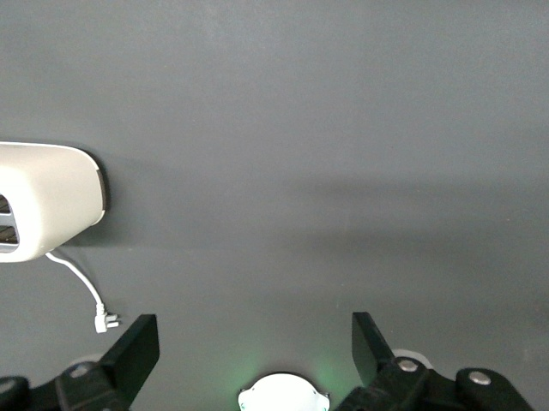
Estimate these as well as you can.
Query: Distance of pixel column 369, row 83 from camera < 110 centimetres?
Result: yes
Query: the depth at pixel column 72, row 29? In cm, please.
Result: 48 centimetres
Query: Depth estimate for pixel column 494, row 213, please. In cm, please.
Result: 54 centimetres
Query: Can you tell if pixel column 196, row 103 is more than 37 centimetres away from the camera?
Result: yes
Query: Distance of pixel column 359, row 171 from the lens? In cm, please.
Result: 53 centimetres
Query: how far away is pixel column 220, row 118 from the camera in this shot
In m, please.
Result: 0.51 metres
